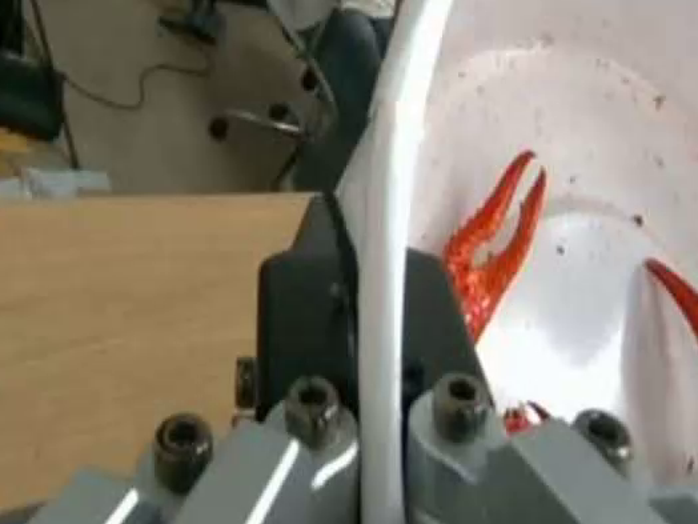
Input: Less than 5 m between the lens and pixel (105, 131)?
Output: yes
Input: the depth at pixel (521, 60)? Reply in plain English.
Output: That's 0.21 m.
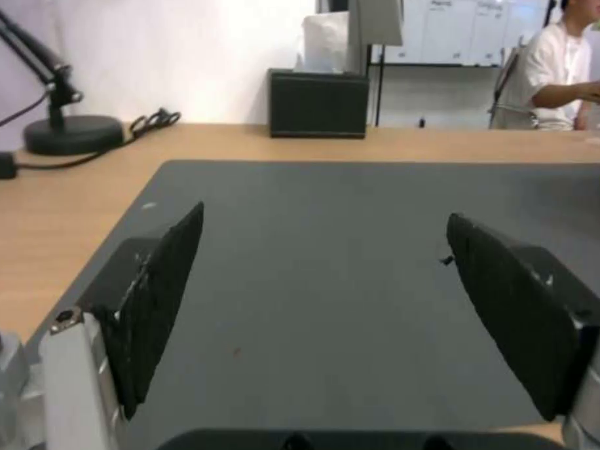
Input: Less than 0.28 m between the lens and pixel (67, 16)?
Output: no
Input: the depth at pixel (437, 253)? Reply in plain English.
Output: That's 0.31 m.
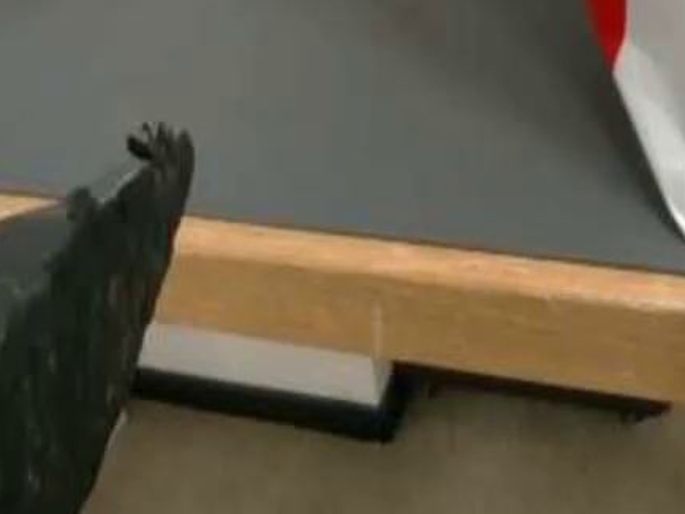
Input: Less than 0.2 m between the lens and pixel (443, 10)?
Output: no
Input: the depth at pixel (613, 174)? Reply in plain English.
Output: That's 0.23 m.
